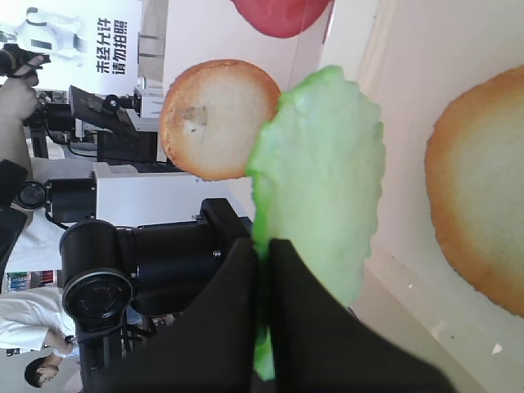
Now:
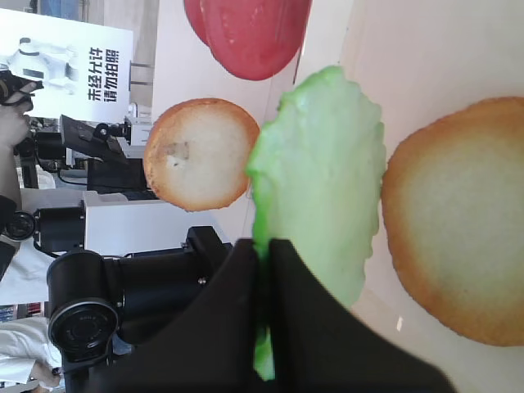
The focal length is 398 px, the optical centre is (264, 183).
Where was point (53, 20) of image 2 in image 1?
out of view
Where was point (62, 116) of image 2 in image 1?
[71, 87]
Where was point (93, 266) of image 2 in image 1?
[106, 236]
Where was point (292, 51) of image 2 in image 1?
[322, 5]
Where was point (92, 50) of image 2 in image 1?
[100, 20]
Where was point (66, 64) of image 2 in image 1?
[74, 35]
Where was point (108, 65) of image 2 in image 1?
[116, 37]
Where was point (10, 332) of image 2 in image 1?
[23, 301]
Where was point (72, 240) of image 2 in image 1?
[83, 211]
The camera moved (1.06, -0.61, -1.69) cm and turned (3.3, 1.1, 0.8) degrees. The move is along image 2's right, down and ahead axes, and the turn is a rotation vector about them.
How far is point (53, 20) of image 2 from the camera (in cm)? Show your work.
In image 1: out of view, so can't triangulate
Depth ≈ 242.3 cm
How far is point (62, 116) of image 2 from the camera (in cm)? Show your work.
In image 1: (71, 87)
Lens distortion: small
Corrected for the turn = (71, 87) rotated by (-3.3, -1.1, -0.8) degrees = (63, 113)
Parallax in y = 113 - 116 = -3 px, too small to triangulate
Depth ≈ 121.4 cm
